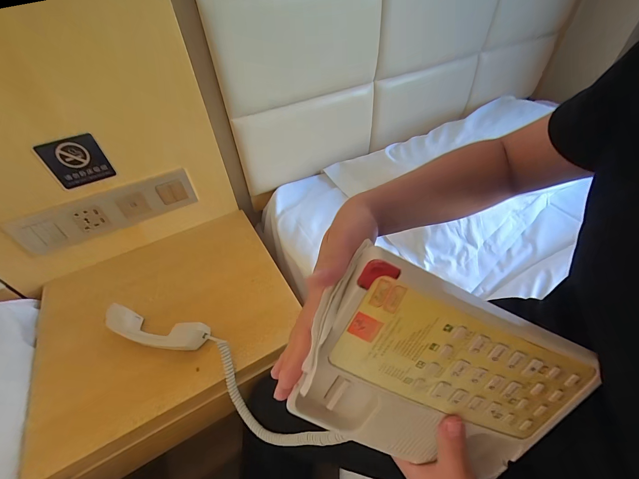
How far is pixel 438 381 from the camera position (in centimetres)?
23.4

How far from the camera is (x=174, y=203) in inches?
28.42

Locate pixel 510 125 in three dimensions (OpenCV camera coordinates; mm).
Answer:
(574, -342, 879)

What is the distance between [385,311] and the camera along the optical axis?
0.217m

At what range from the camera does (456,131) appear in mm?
821

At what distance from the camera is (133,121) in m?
0.643

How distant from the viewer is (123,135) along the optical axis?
2.164 feet

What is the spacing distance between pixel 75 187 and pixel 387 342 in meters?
0.681

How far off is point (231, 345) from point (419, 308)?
17.65 inches

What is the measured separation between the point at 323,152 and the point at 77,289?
0.737 meters

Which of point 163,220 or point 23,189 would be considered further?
point 163,220

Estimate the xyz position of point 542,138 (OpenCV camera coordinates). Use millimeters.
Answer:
(264, -119, 345)

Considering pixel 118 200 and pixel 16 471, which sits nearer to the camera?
pixel 16 471

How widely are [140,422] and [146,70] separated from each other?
2.100 ft

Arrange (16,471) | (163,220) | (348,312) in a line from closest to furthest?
(348,312)
(16,471)
(163,220)

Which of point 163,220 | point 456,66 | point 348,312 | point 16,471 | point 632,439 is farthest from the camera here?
point 456,66

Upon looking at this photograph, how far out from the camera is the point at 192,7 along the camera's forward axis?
55.8 centimetres

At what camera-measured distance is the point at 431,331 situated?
219mm

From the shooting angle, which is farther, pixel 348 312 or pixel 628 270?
pixel 628 270

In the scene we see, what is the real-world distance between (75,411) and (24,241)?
35.5 cm

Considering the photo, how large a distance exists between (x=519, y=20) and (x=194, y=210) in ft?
3.592

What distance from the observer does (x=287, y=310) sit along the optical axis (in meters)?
0.602

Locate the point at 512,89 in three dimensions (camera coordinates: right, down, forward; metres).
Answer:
(0.739, -0.574, 1.122)
